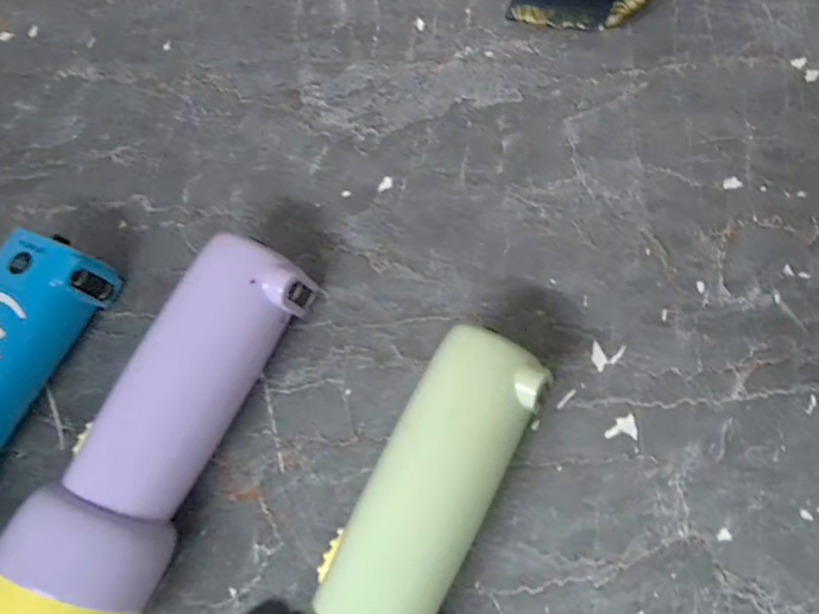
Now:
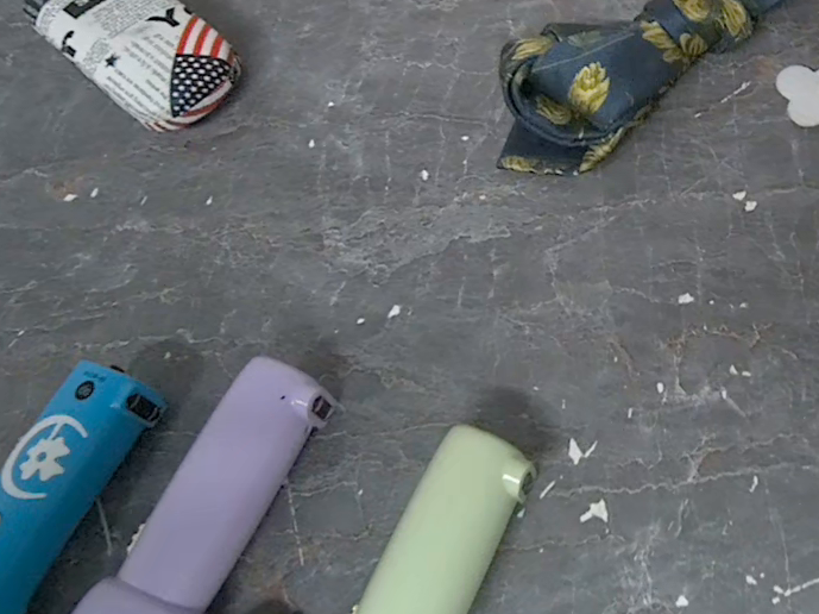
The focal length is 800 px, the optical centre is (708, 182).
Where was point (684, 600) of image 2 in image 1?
[726, 534]
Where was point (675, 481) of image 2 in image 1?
[718, 396]
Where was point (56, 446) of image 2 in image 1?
out of view
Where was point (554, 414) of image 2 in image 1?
[574, 312]
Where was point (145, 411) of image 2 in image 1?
[95, 288]
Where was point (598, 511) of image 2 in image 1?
[626, 426]
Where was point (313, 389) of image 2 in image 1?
[289, 273]
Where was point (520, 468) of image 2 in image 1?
[534, 376]
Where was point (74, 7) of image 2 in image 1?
out of view
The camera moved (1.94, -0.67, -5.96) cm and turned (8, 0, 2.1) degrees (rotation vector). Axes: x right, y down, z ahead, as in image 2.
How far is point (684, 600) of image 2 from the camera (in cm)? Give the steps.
Match in image 1: (726, 534)
Lens distortion: small, but non-square pixels can throw off triangulation
Depth by eye ≈ 29.5 cm
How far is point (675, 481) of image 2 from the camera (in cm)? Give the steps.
Match in image 1: (718, 396)
Lens distortion: small, but non-square pixels can throw off triangulation
Depth by eye ≈ 31.6 cm
